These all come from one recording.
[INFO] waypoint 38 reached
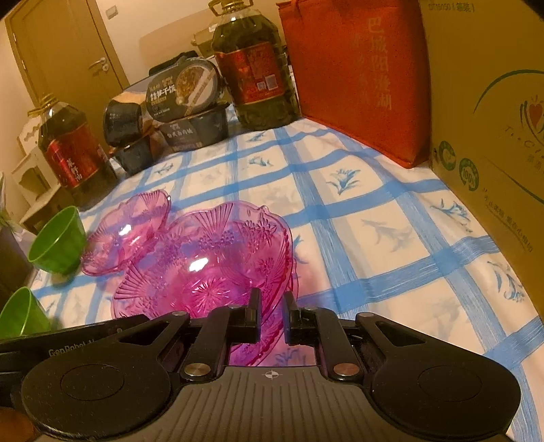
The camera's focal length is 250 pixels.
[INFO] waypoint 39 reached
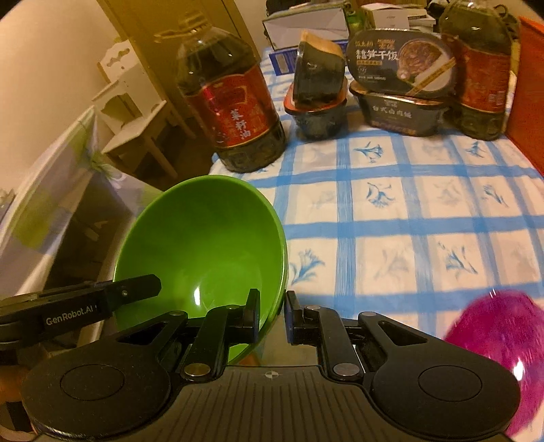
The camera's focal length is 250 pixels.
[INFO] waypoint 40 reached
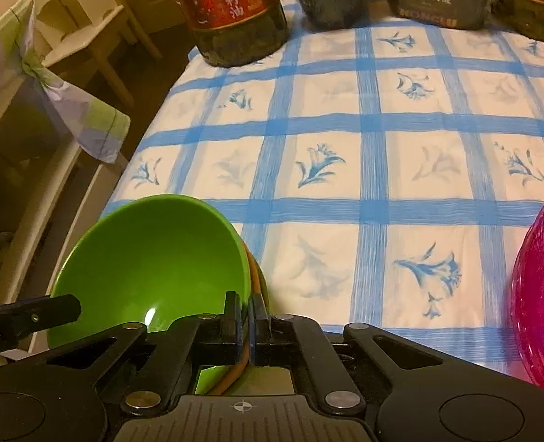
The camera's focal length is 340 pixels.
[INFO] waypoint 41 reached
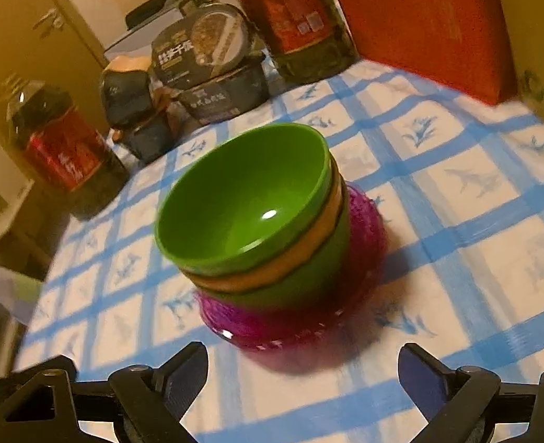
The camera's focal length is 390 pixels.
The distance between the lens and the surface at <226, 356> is 35.4 centimetres.
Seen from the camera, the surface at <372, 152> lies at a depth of 46.0 centimetres.
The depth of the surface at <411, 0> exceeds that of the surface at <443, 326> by 15.2 centimetres.
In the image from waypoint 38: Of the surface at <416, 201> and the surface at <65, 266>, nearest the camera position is the surface at <416, 201>.
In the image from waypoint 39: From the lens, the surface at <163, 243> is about 19.2 centimetres away.
